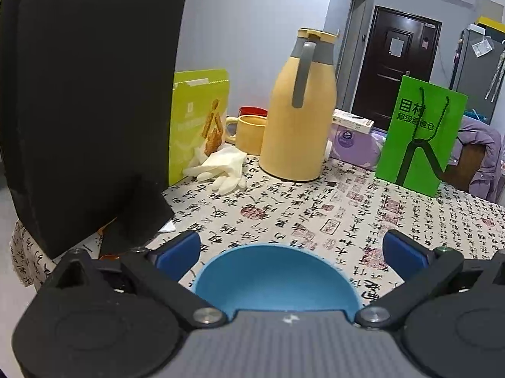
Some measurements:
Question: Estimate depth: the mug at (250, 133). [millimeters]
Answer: The camera is 678 millimeters from the mug at (250, 133).

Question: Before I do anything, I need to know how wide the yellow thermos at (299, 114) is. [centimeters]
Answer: Maybe 13.3 centimeters.

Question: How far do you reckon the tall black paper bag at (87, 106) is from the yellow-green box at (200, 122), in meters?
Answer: Just about 0.267 meters.

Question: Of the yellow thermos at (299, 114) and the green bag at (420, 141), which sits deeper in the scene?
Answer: It's the green bag.

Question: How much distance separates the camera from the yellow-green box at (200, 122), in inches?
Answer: Depth: 20.5 inches.

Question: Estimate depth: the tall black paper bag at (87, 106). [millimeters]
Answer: Roughly 262 millimeters.

